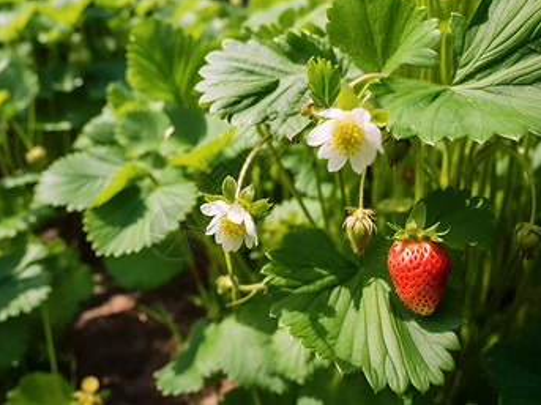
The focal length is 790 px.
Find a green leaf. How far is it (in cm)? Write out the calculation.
Position in the image: (357, 314)
Opposite edges: (270, 252), (443, 375)
Span in the image = √((443 − 270)² + (375 − 252)²) = 212 px
True span ≈ 8.3 cm
Distance from the camera = focal length × true span ÷ span in the image = 790 × 8.3 ÷ 212 = 30.9 cm
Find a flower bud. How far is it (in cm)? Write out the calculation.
Position in the image: (360, 229)
Opposite edges: (358, 252), (361, 210)
Span in the image = √((361 − 358)² + (252 − 210)²) = 42 px
True span ≈ 1.6 cm
Distance from the camera = focal length × true span ÷ span in the image = 790 × 1.6 ÷ 42 = 30.1 cm
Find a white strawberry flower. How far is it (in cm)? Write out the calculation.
Position in the image: (346, 139)
Opposite edges: (313, 130), (382, 147)
Span in the image = √((382 − 313)² + (147 − 130)²) = 71 px
True span ≈ 2.5 cm
Distance from the camera = focal length × true span ÷ span in the image = 790 × 2.5 ÷ 71 = 27.8 cm
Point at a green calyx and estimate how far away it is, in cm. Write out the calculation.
Position in the image: (242, 199)
Opposite edges: (204, 194), (270, 208)
Span in the image = √((270 − 204)² + (208 − 194)²) = 67 px
True span ≈ 2.6 cm
Distance from the camera = focal length × true span ÷ span in the image = 790 × 2.6 ÷ 67 = 30.7 cm
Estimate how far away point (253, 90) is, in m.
0.33
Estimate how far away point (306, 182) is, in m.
0.46
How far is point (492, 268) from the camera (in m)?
0.41
